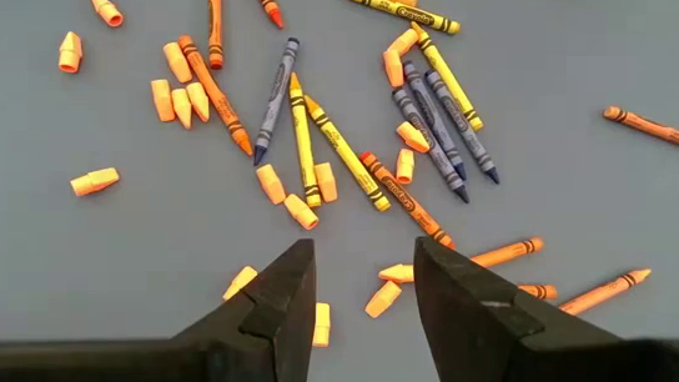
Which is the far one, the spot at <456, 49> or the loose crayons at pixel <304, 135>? spot at <456, 49>
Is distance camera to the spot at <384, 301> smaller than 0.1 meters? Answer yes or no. no
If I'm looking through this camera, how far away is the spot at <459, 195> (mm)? 278
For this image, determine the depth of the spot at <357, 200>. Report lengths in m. 0.268
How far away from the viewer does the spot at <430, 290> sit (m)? 0.094
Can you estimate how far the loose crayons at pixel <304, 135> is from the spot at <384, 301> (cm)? 11.7
